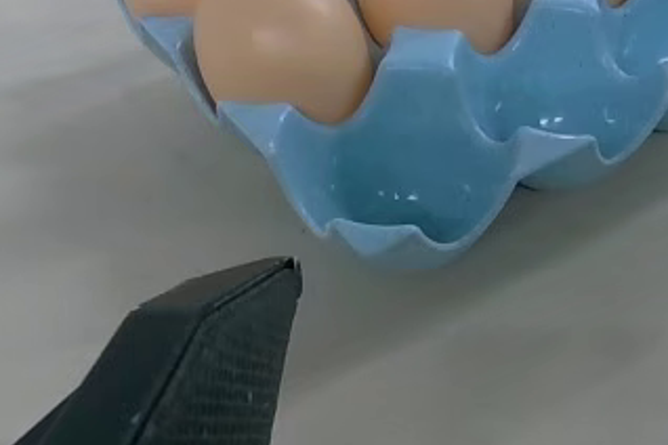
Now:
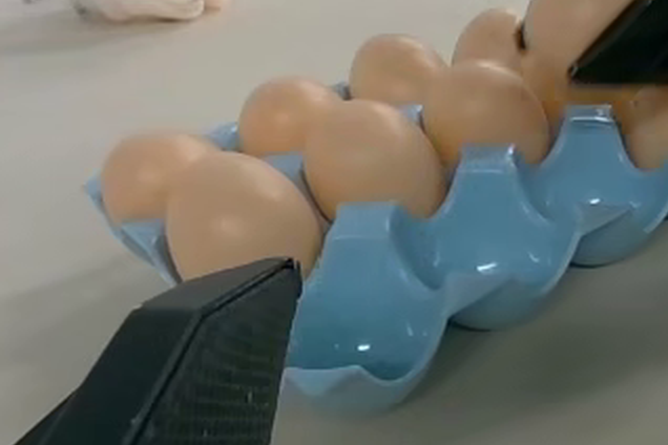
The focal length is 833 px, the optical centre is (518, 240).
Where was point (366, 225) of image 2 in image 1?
[425, 56]
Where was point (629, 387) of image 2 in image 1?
out of view
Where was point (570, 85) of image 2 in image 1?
moved
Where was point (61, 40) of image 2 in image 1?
out of view
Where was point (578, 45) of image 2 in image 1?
moved
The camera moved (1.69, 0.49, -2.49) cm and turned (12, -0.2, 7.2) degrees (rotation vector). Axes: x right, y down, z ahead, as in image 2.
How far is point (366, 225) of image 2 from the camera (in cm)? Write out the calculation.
Same point in image 1: (425, 56)
Lens distortion: small
Without the rotation = (425, 56) rotated by (-12, 0.2, -7.2) degrees = (419, 245)
Disparity in x = 419 − 366 = 53 px
Pixels from centre = 419 − 518 = -99 px
Depth = (focal length × move right − pixels from centre × move ahead) / disparity = (833 × 1.69 − (-99) × (-2.49)) / 53 = (1407.77 − 246.51) / 53 = 1161.26 / 53 = 21.9 cm
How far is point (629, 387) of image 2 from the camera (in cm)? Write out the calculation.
Same point in image 1: out of view, so can't triangulate
Estimated depth ≈ 21.8 cm
